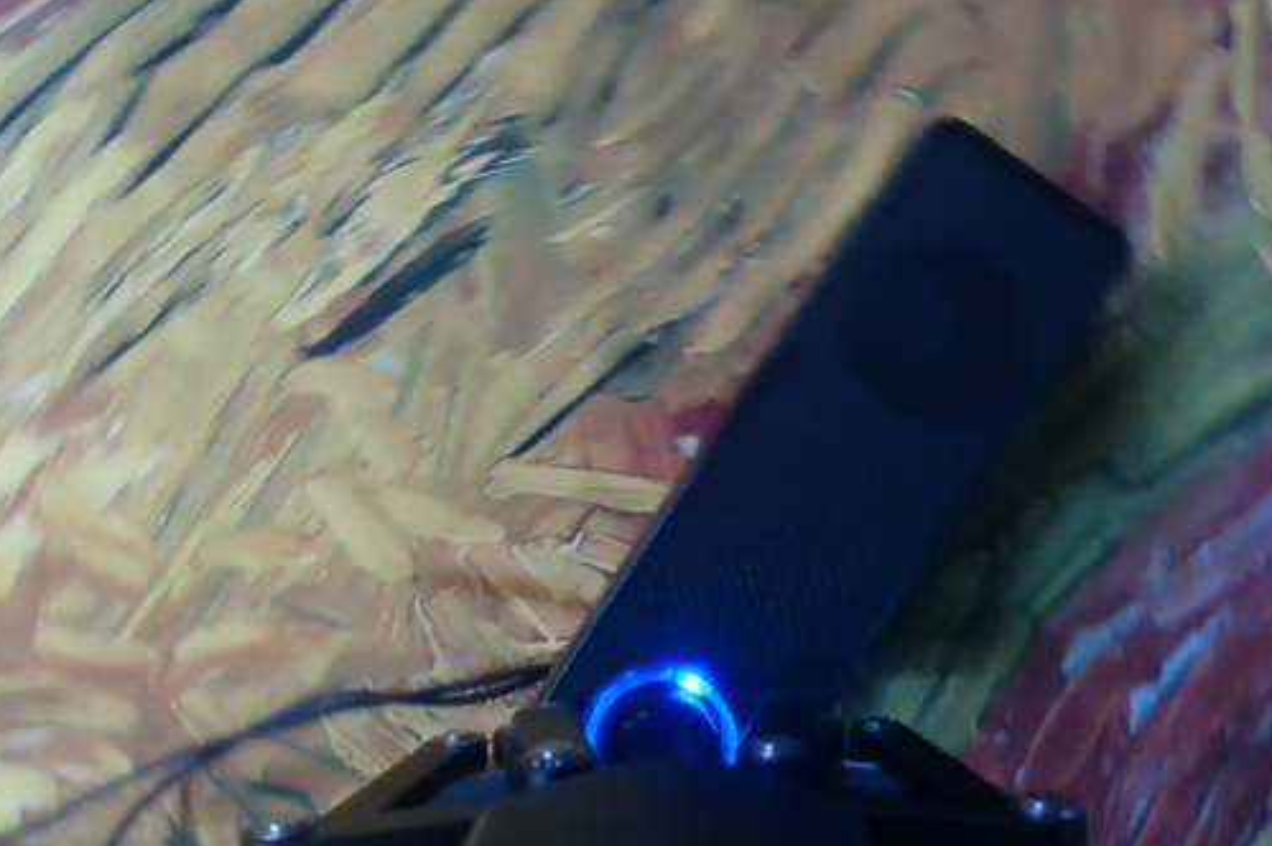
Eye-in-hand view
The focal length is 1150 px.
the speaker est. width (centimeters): 6
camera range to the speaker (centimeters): 26
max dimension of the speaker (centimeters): 14
